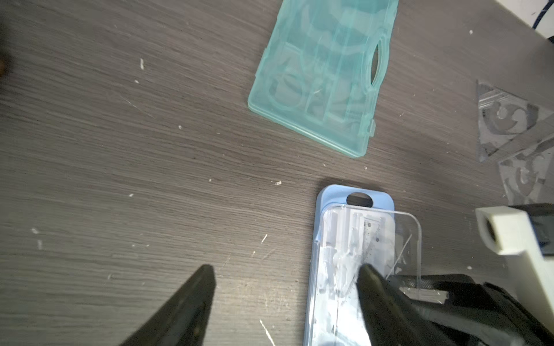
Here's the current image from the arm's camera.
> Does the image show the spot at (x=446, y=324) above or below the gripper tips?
below
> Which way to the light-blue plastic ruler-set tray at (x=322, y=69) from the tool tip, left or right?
right
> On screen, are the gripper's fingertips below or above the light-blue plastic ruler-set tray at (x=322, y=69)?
below
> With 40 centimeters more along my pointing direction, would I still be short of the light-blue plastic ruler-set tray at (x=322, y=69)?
no
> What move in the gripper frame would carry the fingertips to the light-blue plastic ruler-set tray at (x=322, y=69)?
5.4 centimeters right, then 8.2 centimeters up, then 21.2 centimeters forward
